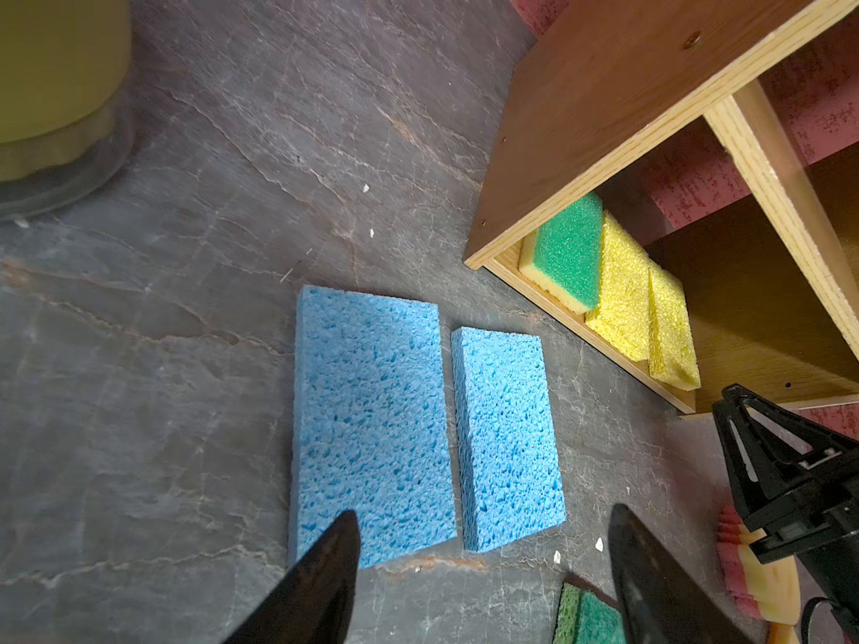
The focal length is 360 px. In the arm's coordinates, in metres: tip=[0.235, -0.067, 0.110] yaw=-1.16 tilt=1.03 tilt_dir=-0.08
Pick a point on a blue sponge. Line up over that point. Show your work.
Blue sponge: pixel (372, 452)
Spot straight below the gripper: (338, 510)
Gap right in the image ≈ 0.007 m
Gap up in the image ≈ 0.023 m
Image right, in the arm's axes = (cos(yaw), sin(yaw)) = (cos(-1.16), sin(-1.16)) = (0.399, -0.917)
Image up, in the arm's axes = (-sin(yaw), cos(yaw)) = (0.917, 0.399)
Move = gap right × image right + gap up × image up = 0.007 × (0.399, -0.917) + 0.023 × (0.917, 0.399) = (0.024, 0.003) m
Target = tip + move = (0.235, -0.067) + (0.024, 0.003) = (0.259, -0.064) m
Length of the move = √(0.024² + 0.003²) = 0.024 m
Lined up to begin with (within 0.02 m)? 0.024 ≥ 0.02, so no
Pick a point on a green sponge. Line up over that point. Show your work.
Green sponge: pixel (561, 247)
Spot straight below the gripper: (338, 510)
Gap right in the image ≈ 0.134 m
Gap up in the image ≈ 0.168 m
Image right, in the arm's axes = (cos(yaw), sin(yaw)) = (cos(-1.16), sin(-1.16)) = (0.399, -0.917)
Image up, in the arm's axes = (-sin(yaw), cos(yaw)) = (0.917, 0.399)
Move = gap right × image right + gap up × image up = 0.134 × (0.399, -0.917) + 0.168 × (0.917, 0.399) = (0.208, -0.056) m
Target = tip + move = (0.235, -0.067) + (0.208, -0.056) = (0.443, -0.123) m
Length of the move = √(0.208² + (-0.056)²) = 0.215 m
Lined up to begin with (within 0.02 m)? 0.215 ≥ 0.02, so no
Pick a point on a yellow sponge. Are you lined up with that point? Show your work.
Yellow sponge: pixel (619, 318)
Spot straight below the gripper: (338, 510)
Gap right in the image ≈ 0.210 m
Gap up in the image ≈ 0.132 m
Image right, in the arm's axes = (cos(yaw), sin(yaw)) = (cos(-1.16), sin(-1.16)) = (0.399, -0.917)
Image up, in the arm's axes = (-sin(yaw), cos(yaw)) = (0.917, 0.399)
Move = gap right × image right + gap up × image up = 0.210 × (0.399, -0.917) + 0.132 × (0.917, 0.399) = (0.205, -0.140) m
Target = tip + move = (0.235, -0.067) + (0.205, -0.140) = (0.440, -0.207) m
Length of the move = √(0.205² + (-0.140)²) = 0.248 m
Lined up (within 0.02 m)? 0.248 ≥ 0.02, so no
